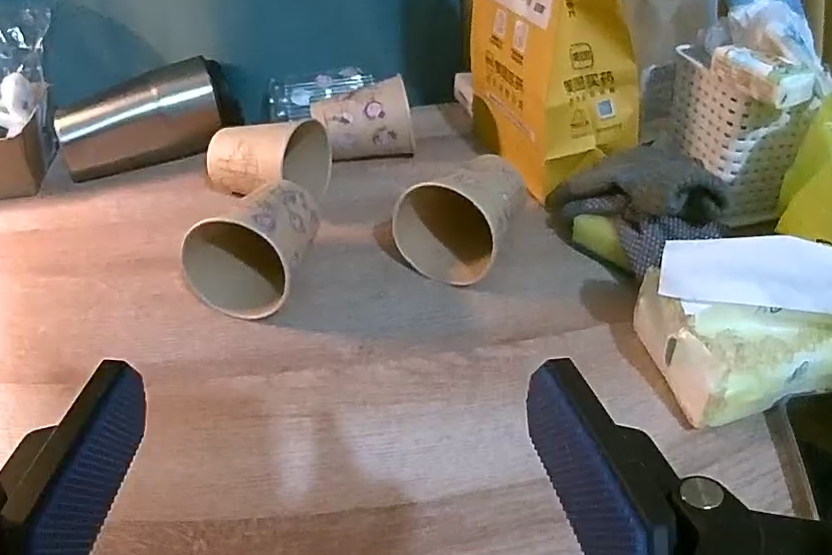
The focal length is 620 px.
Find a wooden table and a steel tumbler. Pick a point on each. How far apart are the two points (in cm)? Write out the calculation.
Wooden table: pixel (346, 548), depth ≈ 24.5 cm
Steel tumbler: pixel (145, 126), depth ≈ 54.0 cm
Difference across the image ≈ 28.4 cm
Depth difference = 54.0 - 24.5 = 29.5 cm
Straight-line distance = sqrt(difference across the image^2 + depth difference^2) = sqrt(28.4^2 + 29.5^2) = 40.9 cm
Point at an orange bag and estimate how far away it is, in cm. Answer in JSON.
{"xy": [537, 45], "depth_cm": 41.9}
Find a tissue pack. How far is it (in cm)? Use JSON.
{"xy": [748, 337], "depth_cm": 25.9}
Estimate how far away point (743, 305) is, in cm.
26.8
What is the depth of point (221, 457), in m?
0.293
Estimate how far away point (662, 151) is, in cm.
39.7
